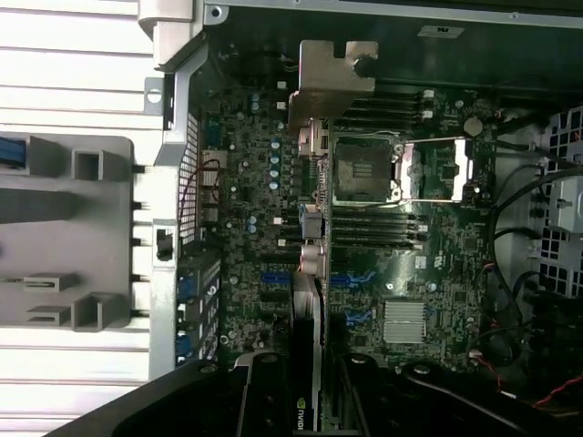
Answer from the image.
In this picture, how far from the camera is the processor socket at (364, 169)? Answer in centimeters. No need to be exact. 37 cm.
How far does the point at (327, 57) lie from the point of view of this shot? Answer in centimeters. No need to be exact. 11 cm.
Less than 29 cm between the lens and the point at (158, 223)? Yes.
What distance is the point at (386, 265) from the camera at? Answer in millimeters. 379 mm.
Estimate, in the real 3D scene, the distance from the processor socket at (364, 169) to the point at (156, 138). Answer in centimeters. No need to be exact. 22 cm.
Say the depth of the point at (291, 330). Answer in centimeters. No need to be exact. 14 cm.
